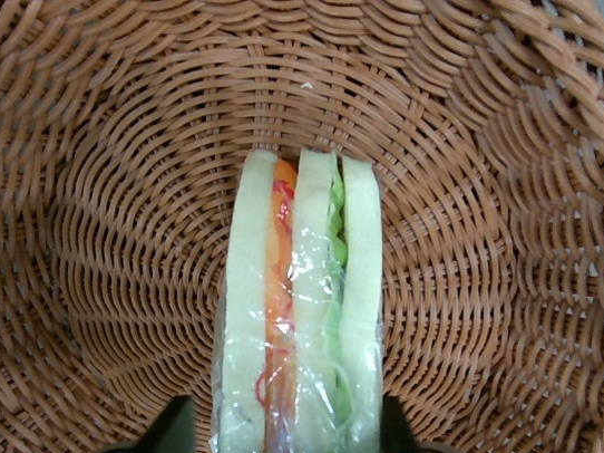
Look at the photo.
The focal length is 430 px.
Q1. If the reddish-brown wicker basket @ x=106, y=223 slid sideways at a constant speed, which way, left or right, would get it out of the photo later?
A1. Right.

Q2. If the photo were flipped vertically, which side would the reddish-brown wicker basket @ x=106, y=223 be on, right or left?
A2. Left.

